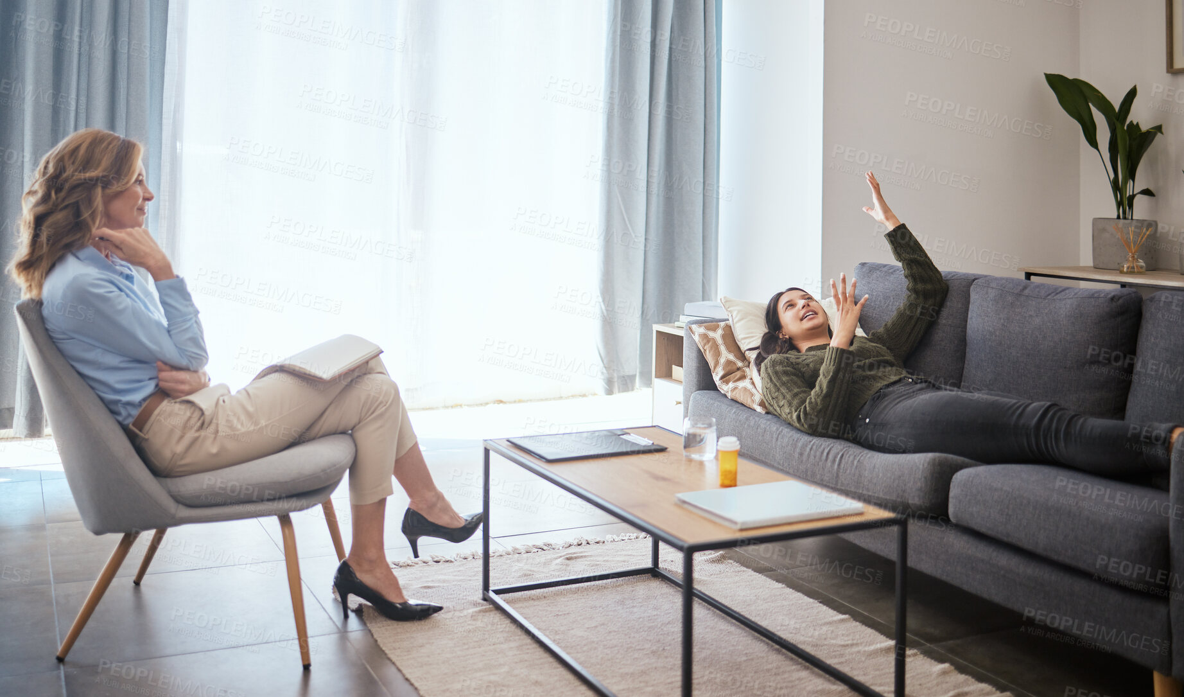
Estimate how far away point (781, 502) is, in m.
1.755
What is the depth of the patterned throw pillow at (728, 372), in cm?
309.4
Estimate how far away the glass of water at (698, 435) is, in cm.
217.6
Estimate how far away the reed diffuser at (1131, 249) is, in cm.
396.1
